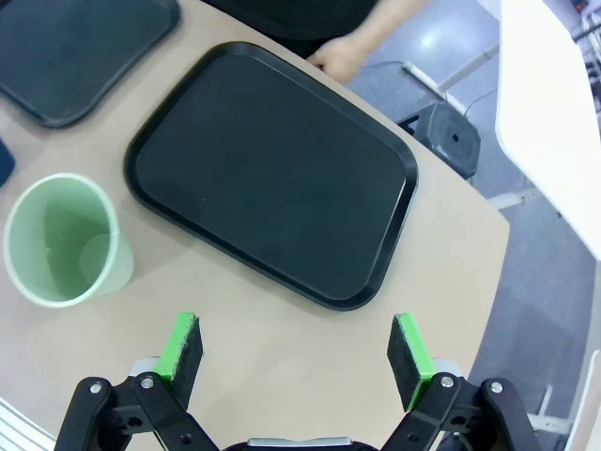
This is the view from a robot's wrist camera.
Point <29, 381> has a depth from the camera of 27.2 cm.
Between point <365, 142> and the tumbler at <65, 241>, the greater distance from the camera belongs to point <365, 142>.
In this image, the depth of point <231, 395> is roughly 35.0 cm.
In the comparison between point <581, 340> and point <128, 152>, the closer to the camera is point <128, 152>.
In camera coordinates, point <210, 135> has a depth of 38.8 cm.
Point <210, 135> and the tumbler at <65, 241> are 20.9 cm apart.
